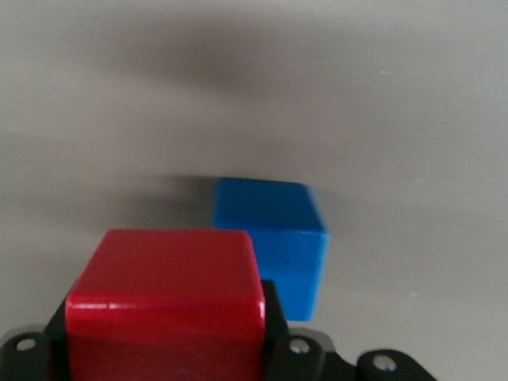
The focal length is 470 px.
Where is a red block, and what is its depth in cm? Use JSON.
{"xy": [166, 302], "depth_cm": 12.0}
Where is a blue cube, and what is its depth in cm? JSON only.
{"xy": [276, 211], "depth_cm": 21.7}
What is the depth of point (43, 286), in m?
0.270
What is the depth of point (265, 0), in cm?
21.6
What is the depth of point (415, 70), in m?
0.225
